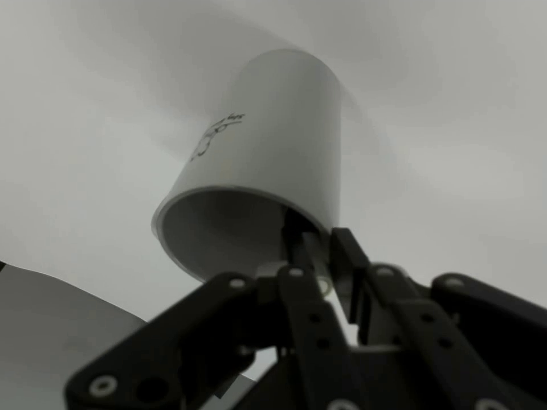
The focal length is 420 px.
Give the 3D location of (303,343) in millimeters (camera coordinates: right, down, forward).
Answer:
(6, 30, 90)

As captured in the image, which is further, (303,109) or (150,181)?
(150,181)

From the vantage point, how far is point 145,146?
0.330 metres

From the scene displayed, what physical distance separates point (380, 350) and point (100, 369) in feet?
0.205

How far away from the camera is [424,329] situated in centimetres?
9.6

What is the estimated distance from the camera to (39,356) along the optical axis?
763mm

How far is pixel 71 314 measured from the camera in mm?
836

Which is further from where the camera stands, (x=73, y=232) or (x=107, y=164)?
(x=73, y=232)

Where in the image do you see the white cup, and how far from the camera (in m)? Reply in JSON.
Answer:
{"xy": [276, 143], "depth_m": 0.167}

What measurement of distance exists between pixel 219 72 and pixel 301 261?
0.170 meters

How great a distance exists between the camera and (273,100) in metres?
0.192

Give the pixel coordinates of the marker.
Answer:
[325, 286]

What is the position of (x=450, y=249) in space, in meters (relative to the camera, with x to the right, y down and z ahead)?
(0.147, 0.037, 0.359)

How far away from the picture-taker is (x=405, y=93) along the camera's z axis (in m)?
0.262

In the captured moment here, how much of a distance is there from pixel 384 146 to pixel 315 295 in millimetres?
200

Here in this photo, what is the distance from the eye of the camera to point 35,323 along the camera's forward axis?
784 mm

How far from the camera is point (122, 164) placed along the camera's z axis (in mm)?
350

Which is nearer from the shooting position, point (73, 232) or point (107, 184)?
point (107, 184)

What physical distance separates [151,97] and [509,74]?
0.224m
